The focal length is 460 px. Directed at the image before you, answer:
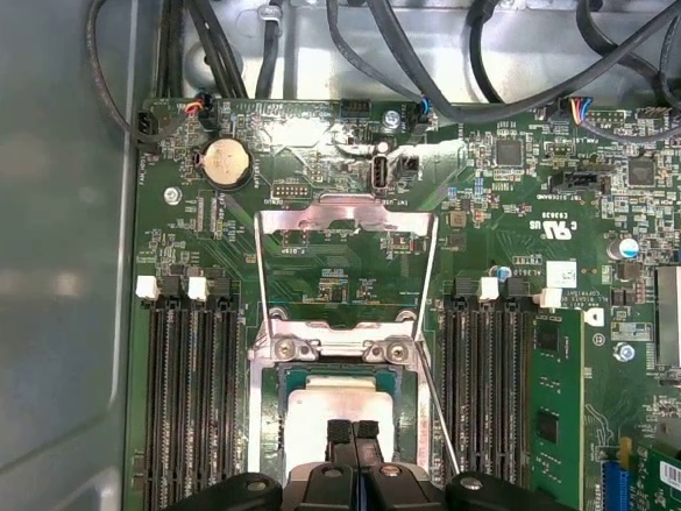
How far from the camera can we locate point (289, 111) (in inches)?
8.00

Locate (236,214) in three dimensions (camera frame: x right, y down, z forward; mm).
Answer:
(-45, -18, 199)

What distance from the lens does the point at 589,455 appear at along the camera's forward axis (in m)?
0.19

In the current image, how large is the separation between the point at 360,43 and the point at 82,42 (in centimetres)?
12.0

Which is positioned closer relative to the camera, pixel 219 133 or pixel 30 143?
pixel 30 143

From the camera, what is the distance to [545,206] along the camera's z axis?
20.2 cm

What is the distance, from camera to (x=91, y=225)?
16.7cm

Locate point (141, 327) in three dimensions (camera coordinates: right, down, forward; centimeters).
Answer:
(-8.4, 3.1, 19.3)

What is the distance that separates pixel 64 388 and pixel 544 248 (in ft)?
0.63

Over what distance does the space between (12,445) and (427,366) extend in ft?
0.48

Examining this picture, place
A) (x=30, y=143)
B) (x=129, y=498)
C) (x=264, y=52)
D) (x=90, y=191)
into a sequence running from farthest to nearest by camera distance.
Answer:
(x=264, y=52)
(x=129, y=498)
(x=90, y=191)
(x=30, y=143)

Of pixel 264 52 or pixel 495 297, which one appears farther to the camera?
pixel 264 52

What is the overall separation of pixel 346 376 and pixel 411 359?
28 millimetres

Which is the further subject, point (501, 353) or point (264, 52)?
point (264, 52)

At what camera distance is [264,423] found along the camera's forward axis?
0.19 m

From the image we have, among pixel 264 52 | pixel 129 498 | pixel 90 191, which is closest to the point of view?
pixel 90 191

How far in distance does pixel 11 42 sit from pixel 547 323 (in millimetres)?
197

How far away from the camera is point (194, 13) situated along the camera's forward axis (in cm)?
21.4

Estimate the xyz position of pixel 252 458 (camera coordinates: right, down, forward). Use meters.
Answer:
(-0.037, 0.084, 0.189)

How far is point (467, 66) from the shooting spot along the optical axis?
0.721ft

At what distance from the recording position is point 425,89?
17.2 centimetres

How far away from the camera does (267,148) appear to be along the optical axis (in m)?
0.20

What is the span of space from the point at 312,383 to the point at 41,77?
0.463 feet
